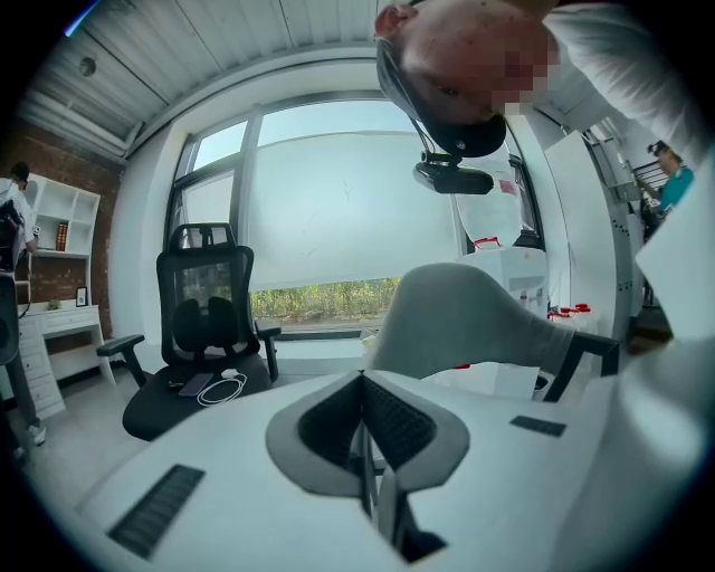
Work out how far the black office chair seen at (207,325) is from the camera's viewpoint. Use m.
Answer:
0.625m
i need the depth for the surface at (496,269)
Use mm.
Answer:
465mm
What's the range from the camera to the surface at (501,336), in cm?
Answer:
32.9cm
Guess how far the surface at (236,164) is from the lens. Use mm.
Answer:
1029mm
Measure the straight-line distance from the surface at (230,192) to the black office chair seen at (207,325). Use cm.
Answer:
117.1cm
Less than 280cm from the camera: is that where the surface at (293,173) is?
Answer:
yes
